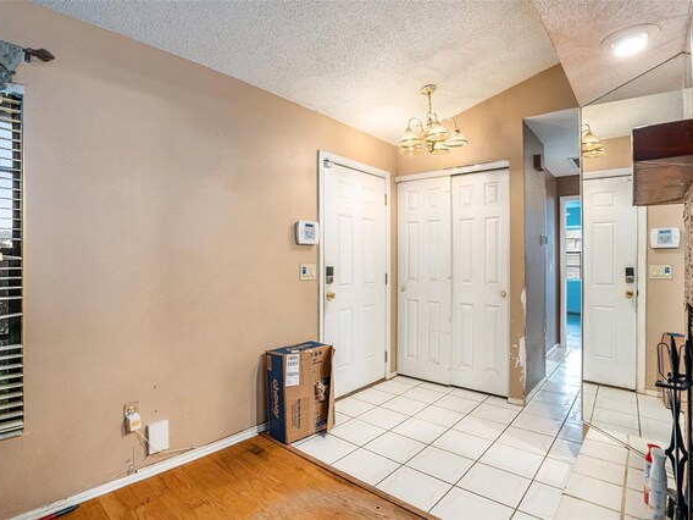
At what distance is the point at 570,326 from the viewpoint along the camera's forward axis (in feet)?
14.7

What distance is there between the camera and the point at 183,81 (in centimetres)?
227

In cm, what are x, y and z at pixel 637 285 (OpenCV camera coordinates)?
(171, 15, 224)

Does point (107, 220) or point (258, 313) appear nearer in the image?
point (107, 220)

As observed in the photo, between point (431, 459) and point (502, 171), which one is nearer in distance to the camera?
point (431, 459)

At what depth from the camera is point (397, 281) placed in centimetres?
397

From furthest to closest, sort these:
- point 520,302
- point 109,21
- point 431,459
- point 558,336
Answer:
point 558,336 → point 520,302 → point 431,459 → point 109,21

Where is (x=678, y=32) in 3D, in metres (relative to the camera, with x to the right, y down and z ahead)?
(1.56, -1.07, 1.80)

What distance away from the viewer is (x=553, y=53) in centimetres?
281

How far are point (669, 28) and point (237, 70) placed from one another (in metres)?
2.33

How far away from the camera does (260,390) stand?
8.78ft

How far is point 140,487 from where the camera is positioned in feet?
6.50

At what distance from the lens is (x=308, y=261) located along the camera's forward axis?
9.98 feet

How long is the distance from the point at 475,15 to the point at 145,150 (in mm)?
2114

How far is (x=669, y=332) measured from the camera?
6.40 feet

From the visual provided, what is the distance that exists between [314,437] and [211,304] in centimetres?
118

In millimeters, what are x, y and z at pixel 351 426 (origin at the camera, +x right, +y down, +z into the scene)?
(38, 1250, 2795)

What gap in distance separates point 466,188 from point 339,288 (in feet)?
4.98

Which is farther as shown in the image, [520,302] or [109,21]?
[520,302]

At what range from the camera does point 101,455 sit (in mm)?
1923

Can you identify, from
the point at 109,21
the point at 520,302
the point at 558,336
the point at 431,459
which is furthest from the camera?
the point at 558,336

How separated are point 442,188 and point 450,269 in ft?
2.59

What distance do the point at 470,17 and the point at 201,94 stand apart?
1.73 meters
